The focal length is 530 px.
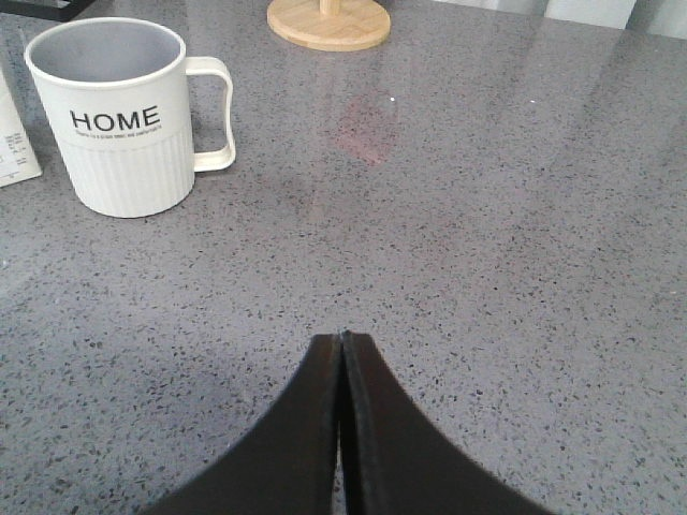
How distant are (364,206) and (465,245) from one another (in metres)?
0.07

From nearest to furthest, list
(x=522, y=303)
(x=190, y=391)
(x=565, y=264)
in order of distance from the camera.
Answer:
1. (x=190, y=391)
2. (x=522, y=303)
3. (x=565, y=264)

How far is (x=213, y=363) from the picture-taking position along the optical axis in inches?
10.77

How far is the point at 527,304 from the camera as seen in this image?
1.059ft

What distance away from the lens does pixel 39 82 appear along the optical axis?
28.1 centimetres

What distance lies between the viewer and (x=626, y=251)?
366 millimetres

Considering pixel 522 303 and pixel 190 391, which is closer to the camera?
pixel 190 391

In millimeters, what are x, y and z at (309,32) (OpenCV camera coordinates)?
(-31, -215, 538)

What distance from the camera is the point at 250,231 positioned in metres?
0.34

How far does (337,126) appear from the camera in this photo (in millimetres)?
440

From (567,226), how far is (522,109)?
156mm

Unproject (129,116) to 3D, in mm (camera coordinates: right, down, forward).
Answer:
(-114, -70, 288)

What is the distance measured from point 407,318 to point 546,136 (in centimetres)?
24.8

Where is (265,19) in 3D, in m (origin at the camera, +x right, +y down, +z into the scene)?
(-0.080, -0.241, 0.570)

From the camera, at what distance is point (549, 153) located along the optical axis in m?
0.44

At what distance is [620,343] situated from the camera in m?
0.31

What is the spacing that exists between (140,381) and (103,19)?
21.7 centimetres

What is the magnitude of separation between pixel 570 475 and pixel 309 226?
20.3 cm

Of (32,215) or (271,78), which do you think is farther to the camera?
(271,78)

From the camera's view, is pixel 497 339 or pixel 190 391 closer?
pixel 190 391

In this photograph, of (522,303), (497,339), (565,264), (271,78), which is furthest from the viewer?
(271,78)

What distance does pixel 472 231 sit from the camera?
0.36m

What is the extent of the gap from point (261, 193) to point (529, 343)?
0.655 ft
